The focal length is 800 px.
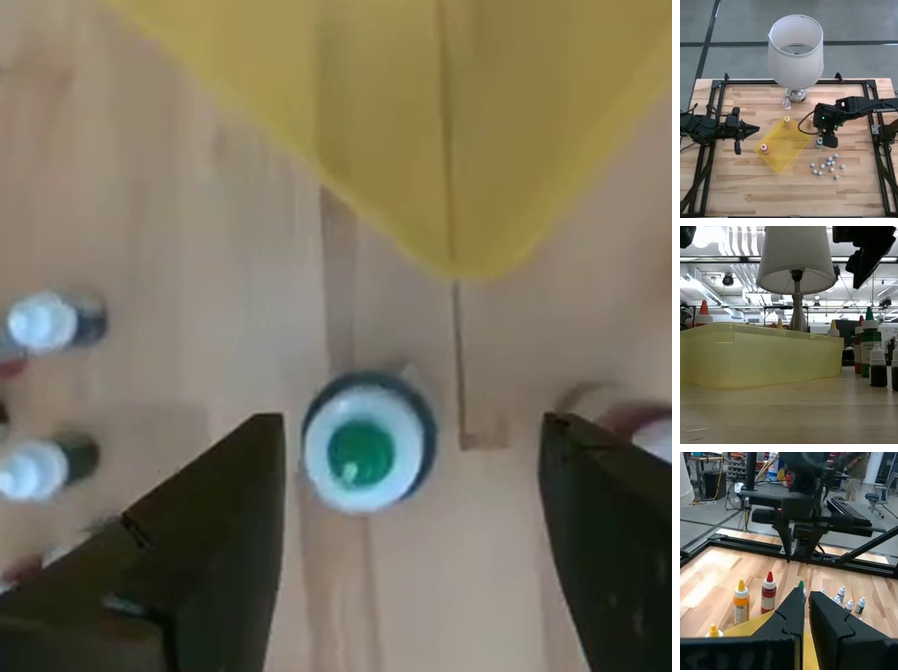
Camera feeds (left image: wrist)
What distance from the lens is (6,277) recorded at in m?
0.294

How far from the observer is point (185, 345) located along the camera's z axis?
286mm

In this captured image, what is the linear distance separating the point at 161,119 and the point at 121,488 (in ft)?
0.435

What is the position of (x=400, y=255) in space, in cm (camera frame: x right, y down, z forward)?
(2.2, -2.8, 27.7)

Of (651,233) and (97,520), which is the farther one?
(97,520)

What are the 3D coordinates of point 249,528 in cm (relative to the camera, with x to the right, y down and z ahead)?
(-0.9, 1.9, 8.0)

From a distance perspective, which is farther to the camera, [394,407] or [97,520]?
[97,520]

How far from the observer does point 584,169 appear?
269 millimetres

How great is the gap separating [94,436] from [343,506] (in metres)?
0.138

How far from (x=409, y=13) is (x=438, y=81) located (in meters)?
0.026

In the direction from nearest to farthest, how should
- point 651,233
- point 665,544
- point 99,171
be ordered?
point 665,544 < point 651,233 < point 99,171

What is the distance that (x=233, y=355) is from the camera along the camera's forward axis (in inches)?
11.19

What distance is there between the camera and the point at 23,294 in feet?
0.961

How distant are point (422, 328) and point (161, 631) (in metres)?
0.224

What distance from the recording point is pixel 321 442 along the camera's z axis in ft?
0.603

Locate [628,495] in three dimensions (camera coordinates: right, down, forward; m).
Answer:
(0.031, 0.017, 0.084)

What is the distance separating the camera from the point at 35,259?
29.2 centimetres

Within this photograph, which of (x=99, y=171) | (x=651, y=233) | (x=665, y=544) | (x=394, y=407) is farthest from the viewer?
(x=99, y=171)

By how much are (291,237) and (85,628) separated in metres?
0.232

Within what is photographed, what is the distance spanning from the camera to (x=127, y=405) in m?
0.289

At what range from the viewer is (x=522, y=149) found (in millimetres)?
271

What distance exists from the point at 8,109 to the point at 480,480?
21.6 cm

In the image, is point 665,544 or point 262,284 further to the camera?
point 262,284
